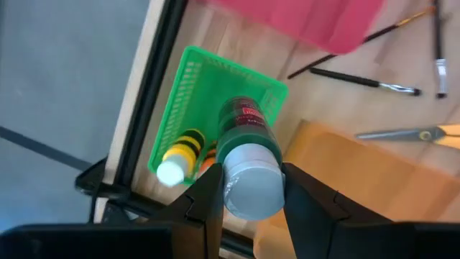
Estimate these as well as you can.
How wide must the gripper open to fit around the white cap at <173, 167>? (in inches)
1.3 inches

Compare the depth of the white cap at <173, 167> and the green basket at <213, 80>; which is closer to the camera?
the white cap

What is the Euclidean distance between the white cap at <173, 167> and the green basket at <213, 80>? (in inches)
4.9 inches

